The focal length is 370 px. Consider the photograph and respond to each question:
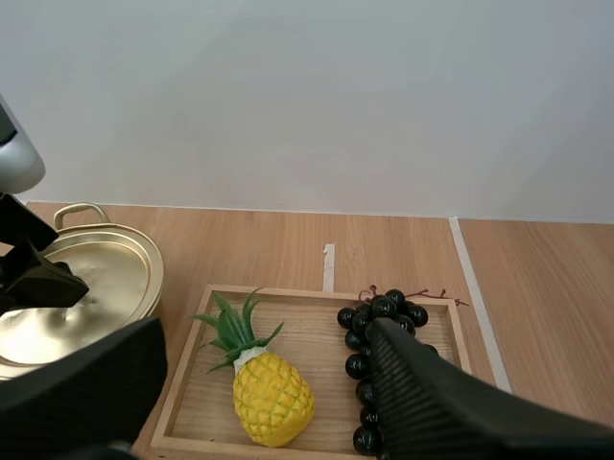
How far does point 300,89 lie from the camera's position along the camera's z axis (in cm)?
39.1

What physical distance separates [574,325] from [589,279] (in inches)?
2.96

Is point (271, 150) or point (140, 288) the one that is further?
point (271, 150)

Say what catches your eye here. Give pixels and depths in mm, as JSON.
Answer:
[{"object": "wooden tray", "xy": [187, 384], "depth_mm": 337}, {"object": "pineapple", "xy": [273, 397], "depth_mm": 272}]

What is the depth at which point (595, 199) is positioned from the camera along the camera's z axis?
0.463 meters

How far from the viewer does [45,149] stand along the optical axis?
471 millimetres

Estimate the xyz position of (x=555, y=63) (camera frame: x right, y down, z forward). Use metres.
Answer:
(0.235, -0.162, 0.353)

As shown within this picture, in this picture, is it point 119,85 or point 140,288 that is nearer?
point 140,288

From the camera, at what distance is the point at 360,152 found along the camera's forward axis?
44.2cm

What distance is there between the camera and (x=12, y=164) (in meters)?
0.192

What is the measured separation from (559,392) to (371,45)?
1.196 ft

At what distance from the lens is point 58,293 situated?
0.941ft

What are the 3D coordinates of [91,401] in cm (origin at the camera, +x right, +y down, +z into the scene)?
(-4.7, 3.6, 7.9)

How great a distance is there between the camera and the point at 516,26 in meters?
0.332

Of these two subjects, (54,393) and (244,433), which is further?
(244,433)

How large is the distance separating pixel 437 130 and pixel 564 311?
237mm

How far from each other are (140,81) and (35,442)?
1.348ft

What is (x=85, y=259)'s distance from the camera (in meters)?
0.363
